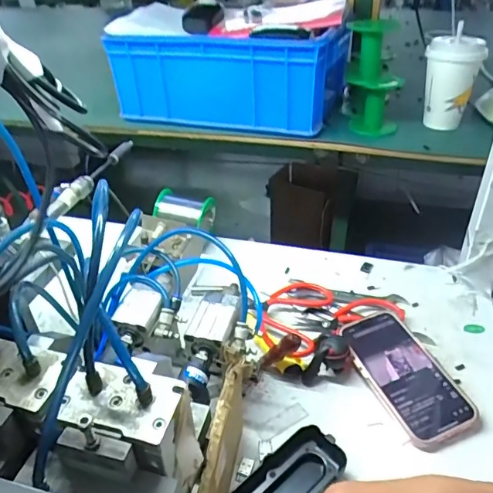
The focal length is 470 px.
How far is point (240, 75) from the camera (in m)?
0.68
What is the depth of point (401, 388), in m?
0.49
